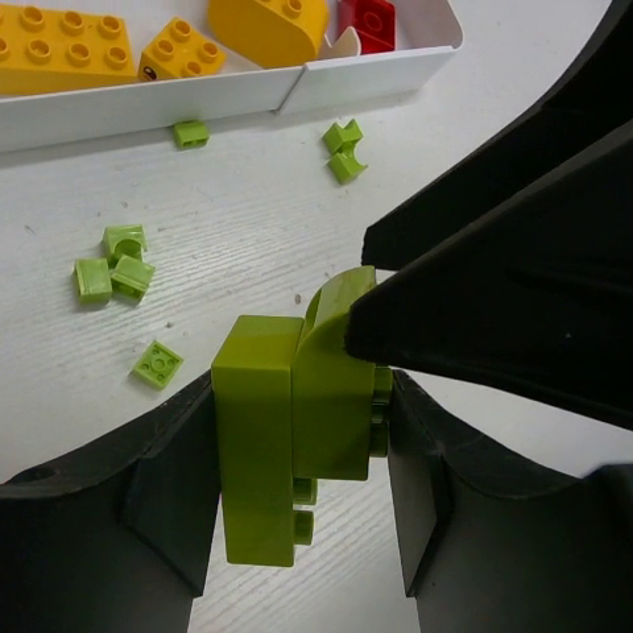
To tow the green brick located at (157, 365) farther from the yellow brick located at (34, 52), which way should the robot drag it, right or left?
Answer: right
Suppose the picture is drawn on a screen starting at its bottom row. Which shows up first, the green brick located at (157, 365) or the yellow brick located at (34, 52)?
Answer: the green brick
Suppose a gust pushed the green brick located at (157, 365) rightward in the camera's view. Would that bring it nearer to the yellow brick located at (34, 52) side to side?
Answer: no
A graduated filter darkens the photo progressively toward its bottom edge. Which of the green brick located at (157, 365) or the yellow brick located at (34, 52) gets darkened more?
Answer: the green brick
